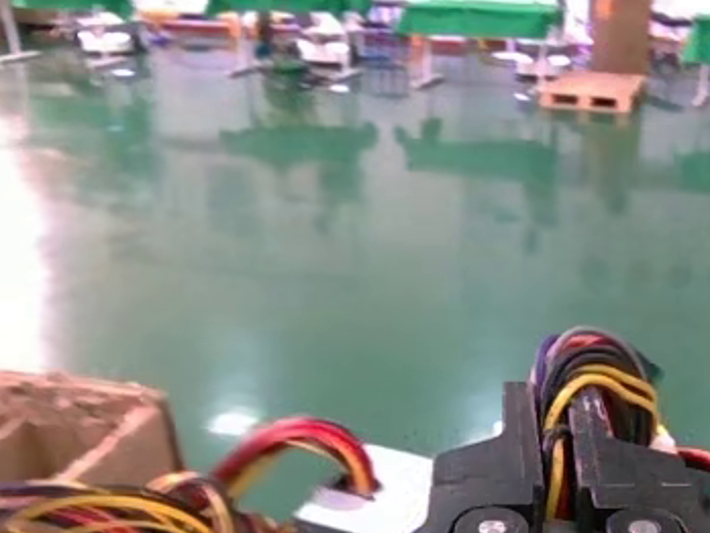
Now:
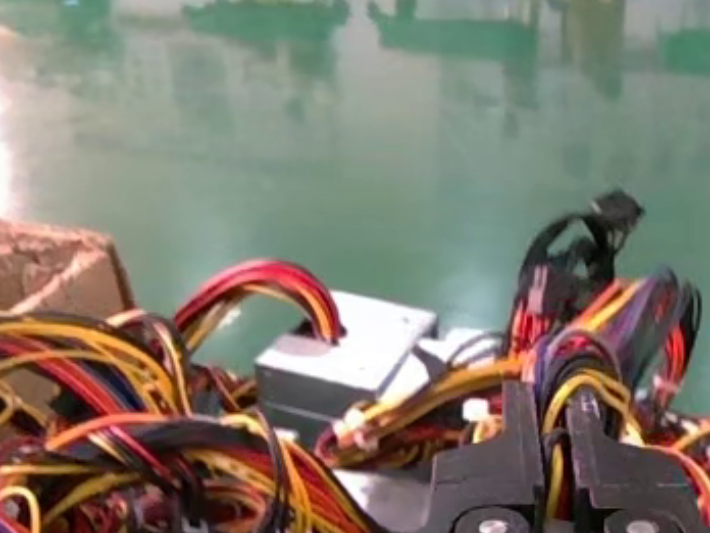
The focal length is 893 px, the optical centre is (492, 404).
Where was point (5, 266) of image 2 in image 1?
[63, 419]
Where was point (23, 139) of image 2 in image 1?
[64, 257]
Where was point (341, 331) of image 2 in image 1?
[376, 486]
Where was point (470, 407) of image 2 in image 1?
out of view
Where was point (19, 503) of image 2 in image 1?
out of view
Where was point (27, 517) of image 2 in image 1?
out of view
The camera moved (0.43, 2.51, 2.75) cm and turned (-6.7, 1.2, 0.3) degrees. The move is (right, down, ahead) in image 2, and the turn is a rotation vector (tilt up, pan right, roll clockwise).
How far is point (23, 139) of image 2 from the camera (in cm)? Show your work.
In image 1: (64, 257)
Lens distortion: small
With the camera's turn undone = (64, 257) rotated by (6.7, -1.2, -0.3) degrees = (28, 147)
Parallax in y = 147 − 139 = 8 px, too small to triangulate
Depth by eye ≈ 332.6 cm
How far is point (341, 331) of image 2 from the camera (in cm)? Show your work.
In image 1: (376, 486)
Lens distortion: small
With the camera's turn undone = (376, 486) rotated by (6.7, -1.2, -0.3) degrees = (358, 382)
Parallax in y = 382 − 331 = 51 px
Pixels from centre = 382 − 404 = -22 px
Depth = (focal length × move down − pixels from centre × move ahead) ÷ parallax = (893 × 2.51 − (-22) × 2.75) ÷ 51 = (2241.43 − (-60.5)) ÷ 51 = 2301.93 ÷ 51 = 45.1 cm
